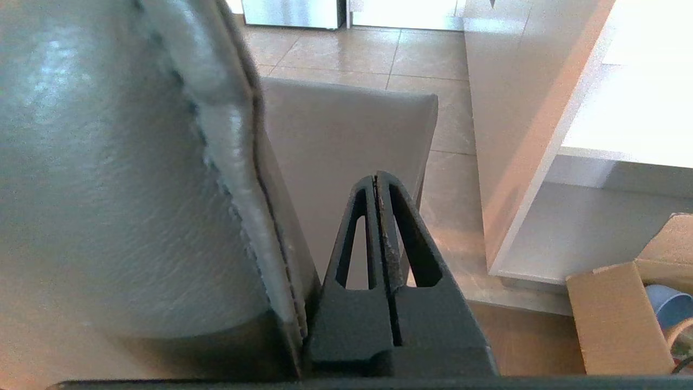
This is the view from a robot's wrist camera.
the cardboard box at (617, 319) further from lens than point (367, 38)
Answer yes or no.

No

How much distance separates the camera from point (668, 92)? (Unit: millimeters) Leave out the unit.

642

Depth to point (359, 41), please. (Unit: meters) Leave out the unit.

2.061

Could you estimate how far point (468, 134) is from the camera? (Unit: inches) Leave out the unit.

53.5

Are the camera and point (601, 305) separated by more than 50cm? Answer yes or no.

Yes

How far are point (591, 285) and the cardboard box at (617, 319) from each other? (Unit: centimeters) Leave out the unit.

9.2

